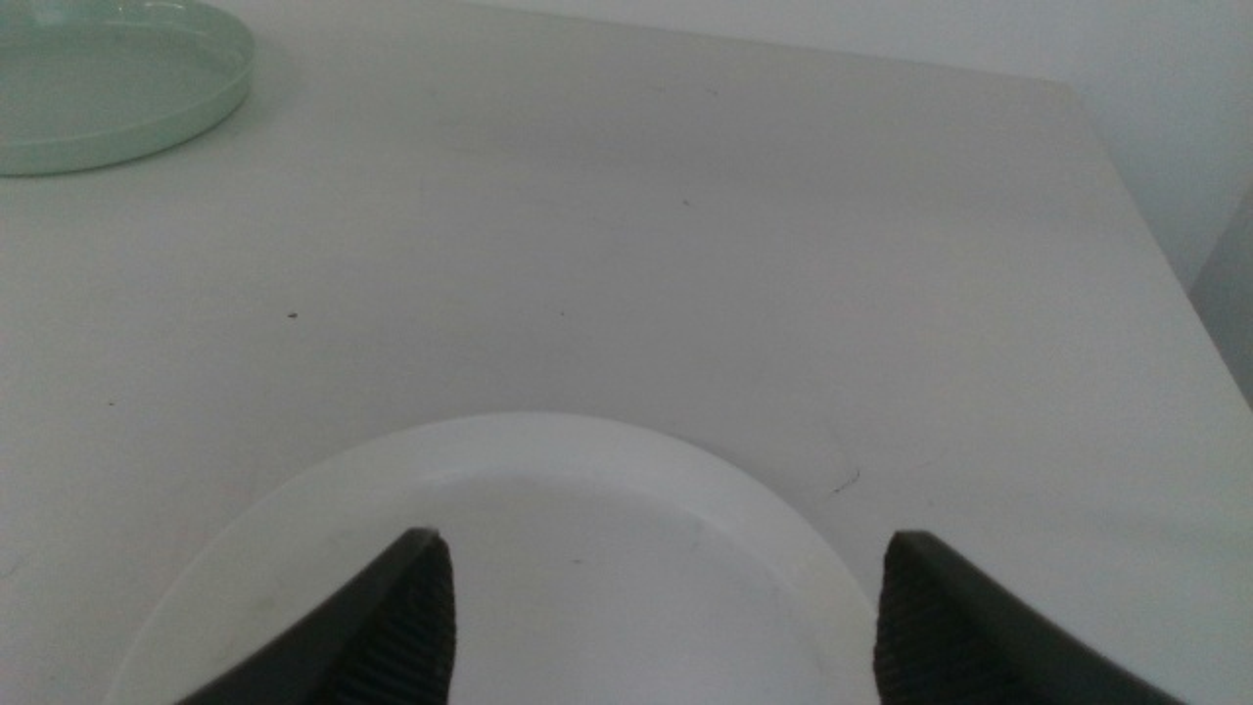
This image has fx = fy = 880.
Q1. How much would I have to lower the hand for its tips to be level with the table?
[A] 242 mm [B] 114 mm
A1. [B]

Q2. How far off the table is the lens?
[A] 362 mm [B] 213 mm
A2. [B]

